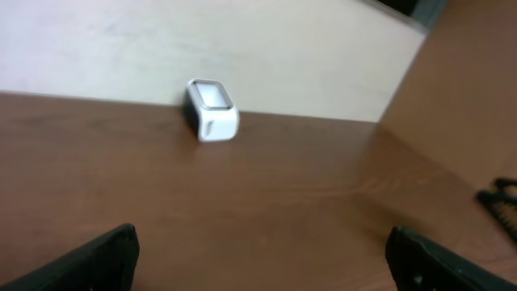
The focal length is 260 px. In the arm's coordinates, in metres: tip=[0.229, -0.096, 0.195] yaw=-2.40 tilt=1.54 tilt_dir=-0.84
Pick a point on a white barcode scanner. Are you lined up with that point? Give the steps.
White barcode scanner: at (211, 112)
Going straight down, the gripper lands: below the image
Error right in the image ≈ -0.056 m
Error up in the image ≈ 0.412 m
Image right, in the arm's axes = (cos(yaw), sin(yaw)) = (cos(-2.40), sin(-2.40)) = (-0.737, -0.675)
Image up, in the arm's axes = (-sin(yaw), cos(yaw)) = (0.675, -0.737)
Move = error right × image right + error up × image up = -0.056 × (-0.737, -0.675) + 0.412 × (0.675, -0.737) = (0.319, -0.266) m
New position = tip + move = (0.229, -0.096) + (0.319, -0.266) = (0.548, -0.362) m
Length of the move = √(0.319² + (-0.266)²) = 0.415 m
Lined up (within 0.02 m)? 0.415 ≥ 0.02, so no
